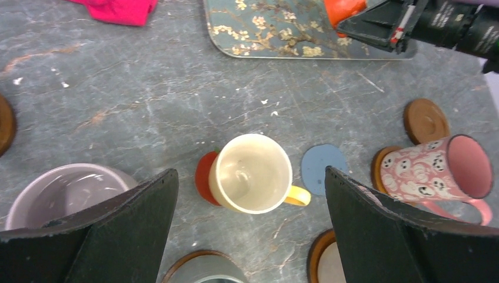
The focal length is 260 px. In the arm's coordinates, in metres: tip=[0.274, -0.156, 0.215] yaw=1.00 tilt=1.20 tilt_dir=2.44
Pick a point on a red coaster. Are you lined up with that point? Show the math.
Red coaster: at (203, 179)
Spot straight below the gripper: (214, 194)
Offset right in the picture ≈ -0.001 m
Offset up in the picture ≈ 0.028 m
Picture right, in the arm's axes = (cos(yaw), sin(yaw)) = (cos(1.00), sin(1.00)) = (0.540, 0.841)
Picture up, in the arm's axes = (-sin(yaw), cos(yaw)) = (-0.841, 0.540)
Move = offset right × picture right + offset up × picture up = -0.001 × (0.540, 0.841) + 0.028 × (-0.841, 0.540) = (-0.024, 0.014) m
New position = tip + move = (0.274, -0.156) + (-0.024, 0.014) = (0.250, -0.142) m
Distance to move = √((-0.024)² + 0.014²) = 0.028 m
Lined up (within 0.02 m)? 0.028 ≥ 0.02, so no
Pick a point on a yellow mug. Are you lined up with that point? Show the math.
Yellow mug: at (250, 178)
Spot straight below the gripper: (214, 194)
Offset right in the picture ≈ 0.061 m
Offset up in the picture ≈ 0.031 m
Picture right, in the arm's axes = (cos(yaw), sin(yaw)) = (cos(1.00), sin(1.00)) = (0.540, 0.841)
Picture up, in the arm's axes = (-sin(yaw), cos(yaw)) = (-0.841, 0.540)
Move = offset right × picture right + offset up × picture up = 0.061 × (0.540, 0.841) + 0.031 × (-0.841, 0.540) = (0.007, 0.068) m
New position = tip + move = (0.274, -0.156) + (0.007, 0.068) = (0.281, -0.088) m
Distance to move = √(0.007² + 0.068²) = 0.068 m
Lined up (within 0.02 m)? 0.068 ≥ 0.02, so no
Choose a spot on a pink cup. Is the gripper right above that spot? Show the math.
Pink cup: at (439, 170)
Spot straight below the gripper: (214, 194)
Offset right in the picture ≈ 0.287 m
Offset up in the picture ≈ 0.034 m
Picture right, in the arm's axes = (cos(yaw), sin(yaw)) = (cos(1.00), sin(1.00)) = (0.540, 0.841)
Picture up, in the arm's axes = (-sin(yaw), cos(yaw)) = (-0.841, 0.540)
Move = offset right × picture right + offset up × picture up = 0.287 × (0.540, 0.841) + 0.034 × (-0.841, 0.540) = (0.126, 0.260) m
New position = tip + move = (0.274, -0.156) + (0.126, 0.260) = (0.400, 0.104) m
Distance to move = √(0.126² + 0.260²) = 0.289 m
Lined up (within 0.02 m)? 0.289 ≥ 0.02, so no
